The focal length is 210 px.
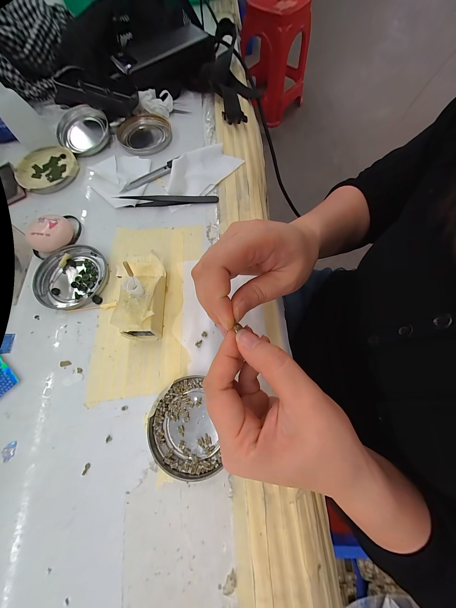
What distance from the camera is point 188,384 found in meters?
0.204

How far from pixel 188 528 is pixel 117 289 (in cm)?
23.1

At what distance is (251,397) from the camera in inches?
6.44

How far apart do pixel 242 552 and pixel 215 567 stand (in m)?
0.023

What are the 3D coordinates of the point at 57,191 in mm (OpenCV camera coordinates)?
(-237, -156, 297)

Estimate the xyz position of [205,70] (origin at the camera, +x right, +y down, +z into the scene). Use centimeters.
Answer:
(-3.5, -35.8, 32.8)

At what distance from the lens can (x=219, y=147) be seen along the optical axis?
0.295 m

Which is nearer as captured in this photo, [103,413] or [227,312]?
[227,312]

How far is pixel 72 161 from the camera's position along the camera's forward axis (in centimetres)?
30.3

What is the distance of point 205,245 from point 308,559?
29.4 centimetres

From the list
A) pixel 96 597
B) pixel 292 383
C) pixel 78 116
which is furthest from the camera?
pixel 78 116

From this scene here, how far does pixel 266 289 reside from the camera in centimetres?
15.2

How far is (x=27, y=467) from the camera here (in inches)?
7.39

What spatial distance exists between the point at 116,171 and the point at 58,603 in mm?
426

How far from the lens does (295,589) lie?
0.504 feet

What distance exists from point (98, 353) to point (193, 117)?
37.2 centimetres

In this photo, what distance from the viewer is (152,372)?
0.696 feet

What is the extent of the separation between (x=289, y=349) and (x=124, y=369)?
16.8 centimetres

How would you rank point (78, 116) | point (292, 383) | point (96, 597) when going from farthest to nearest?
point (78, 116) > point (96, 597) > point (292, 383)

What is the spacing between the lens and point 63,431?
19.7 centimetres

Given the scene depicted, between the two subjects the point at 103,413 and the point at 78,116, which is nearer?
the point at 103,413

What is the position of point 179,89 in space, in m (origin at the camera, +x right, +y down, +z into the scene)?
(-0.081, -0.359, 0.358)

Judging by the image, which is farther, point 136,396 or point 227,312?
point 136,396
